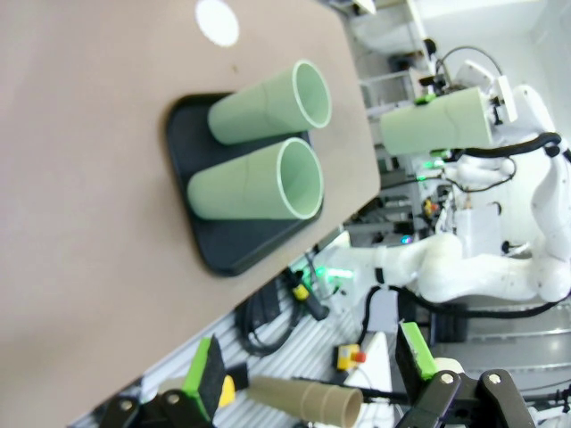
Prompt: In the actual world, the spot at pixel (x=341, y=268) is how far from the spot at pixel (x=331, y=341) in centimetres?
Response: approx. 25.3 centimeters

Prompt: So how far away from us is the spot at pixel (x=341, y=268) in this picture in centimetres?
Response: approx. 92.4 centimeters

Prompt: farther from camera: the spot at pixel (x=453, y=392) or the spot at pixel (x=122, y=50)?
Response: the spot at pixel (x=122, y=50)

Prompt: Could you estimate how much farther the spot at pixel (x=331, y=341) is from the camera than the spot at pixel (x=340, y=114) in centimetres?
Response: approx. 17.2 centimeters

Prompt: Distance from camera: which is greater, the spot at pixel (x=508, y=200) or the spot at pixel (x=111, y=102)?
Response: the spot at pixel (x=508, y=200)

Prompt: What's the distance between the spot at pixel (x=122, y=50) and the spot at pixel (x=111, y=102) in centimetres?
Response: approx. 7.6 centimeters

